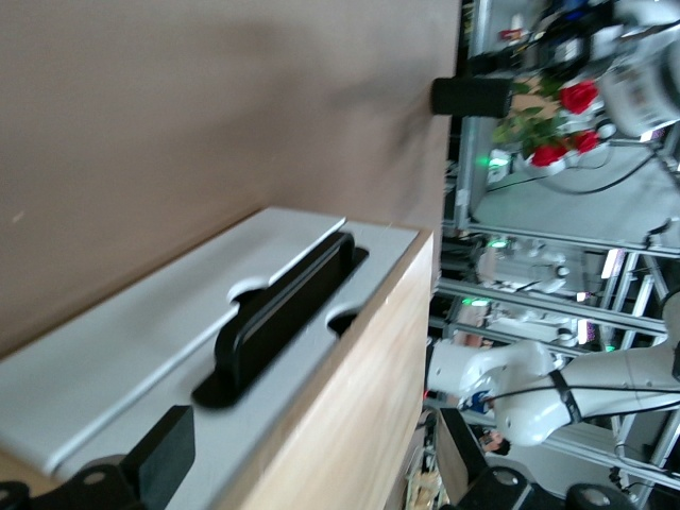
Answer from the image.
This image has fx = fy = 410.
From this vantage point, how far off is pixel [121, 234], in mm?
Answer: From the viewpoint of this photo, pixel [121, 234] is 327 mm away.
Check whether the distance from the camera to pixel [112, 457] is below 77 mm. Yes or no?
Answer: No.
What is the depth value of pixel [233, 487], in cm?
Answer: Looking through the camera, pixel [233, 487] is about 18 cm away.
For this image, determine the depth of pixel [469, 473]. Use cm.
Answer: The camera is separated from pixel [469, 473] by 11 cm.
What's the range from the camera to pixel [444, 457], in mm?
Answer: From where the picture was taken, pixel [444, 457] is about 137 mm away.
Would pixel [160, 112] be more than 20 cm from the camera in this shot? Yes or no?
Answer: Yes.
